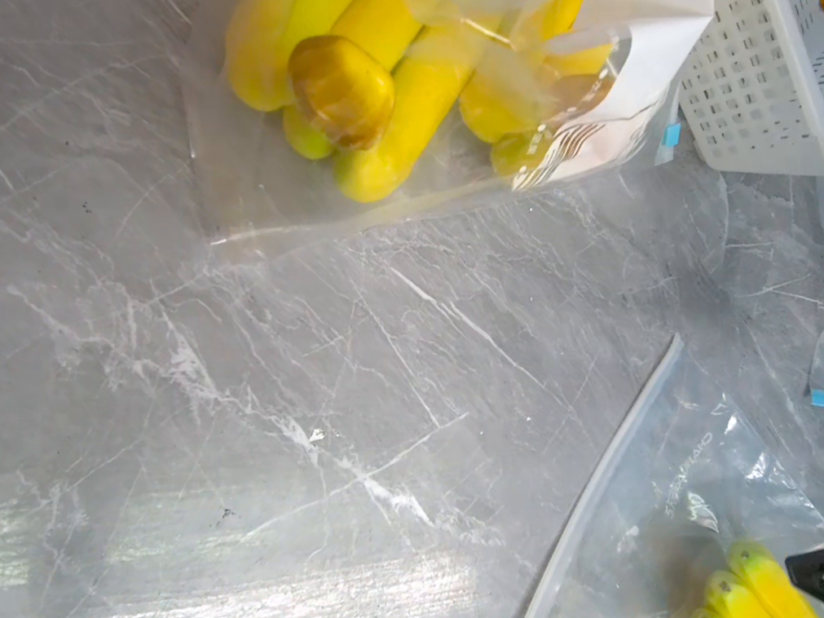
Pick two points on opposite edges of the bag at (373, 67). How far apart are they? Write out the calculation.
Real span ~ 20.9 cm
Edge pixels: (183, 67), (679, 67)
Apparent span = 679 - 183 = 496 px
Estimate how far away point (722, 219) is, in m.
0.439
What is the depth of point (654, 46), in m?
0.191
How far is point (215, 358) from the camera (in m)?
0.253
